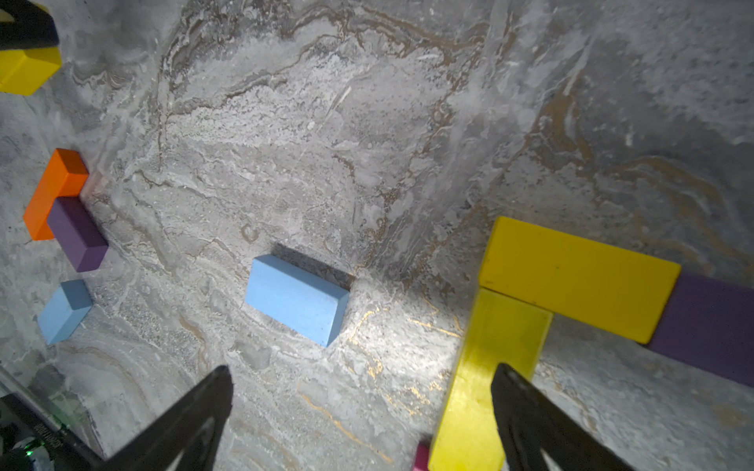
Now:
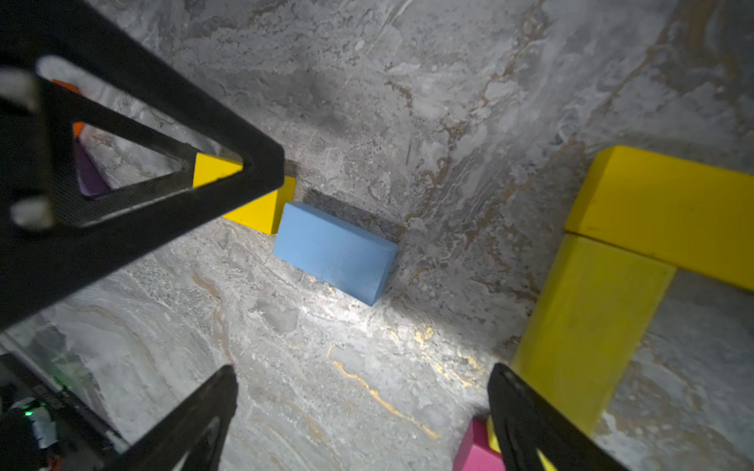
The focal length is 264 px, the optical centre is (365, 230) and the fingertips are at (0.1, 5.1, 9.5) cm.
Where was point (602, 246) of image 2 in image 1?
[498, 296]
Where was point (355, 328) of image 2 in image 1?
[318, 364]
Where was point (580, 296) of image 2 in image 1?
[486, 338]
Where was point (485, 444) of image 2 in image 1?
[425, 467]
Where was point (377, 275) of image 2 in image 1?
[329, 320]
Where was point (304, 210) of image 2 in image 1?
[269, 265]
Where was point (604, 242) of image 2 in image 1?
[499, 293]
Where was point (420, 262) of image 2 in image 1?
[368, 305]
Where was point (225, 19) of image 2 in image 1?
[203, 100]
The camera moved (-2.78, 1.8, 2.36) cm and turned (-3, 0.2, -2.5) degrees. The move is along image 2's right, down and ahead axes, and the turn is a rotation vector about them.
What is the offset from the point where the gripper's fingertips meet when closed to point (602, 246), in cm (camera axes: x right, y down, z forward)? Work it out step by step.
Same point in image 1: (498, 296)
Lens distortion: small
Corrected for the turn = (498, 296) rotated by (3, -0.2, 2.5) degrees = (493, 287)
Parallax in x = 493 - 602 = -109 px
Pixels from centre = 493 - 365 = 128 px
Depth = (focal length · move right - pixels from centre · move ahead) / parallax = (264 · (-2.78) - 128 · 2.36) / (-109) = (-733.92 - 302.08) / (-109) = -1036 / (-109) = 9.5 cm
Right of the camera = (x - centre x) · depth / focal length = (602 - 365) · 9.5 / 264 = 8.5 cm
Down from the camera = (y - centre y) · depth / focal length = (246 - 230) · 9.5 / 264 = 0.6 cm
From the fingertips = (right, down, depth) - fingertips = (8.5, 0.6, 9.5) - (0.1, 5.1, 9.5) = (8.4, -4.5, 0.0) cm
Between the fingers? no
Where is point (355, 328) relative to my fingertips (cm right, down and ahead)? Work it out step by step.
Same point in image 1: (318, 364)
Lens distortion: small
Corrected for the turn = (318, 364) rotated by (3, -0.2, 2.5) degrees = (313, 345)
Parallax in x = 313 - 355 = -42 px
Pixels from centre = 313 - 365 = -52 px
Depth = (focal length · move right - pixels from centre · move ahead) / parallax = (264 · (-2.78) - (-52) · 2.36) / (-42) = (-733.92 - (-122.72)) / (-42) = -611.2 / (-42) = 14.6 cm
Right of the camera ≈ -0.5 cm
Down from the camera ≈ 5.0 cm
From the fingertips = (right, down, depth) - fingertips = (-0.5, 5.0, 14.6) - (0.1, 5.1, 9.5) = (-0.6, -0.1, 5.1) cm
Between the fingers? no
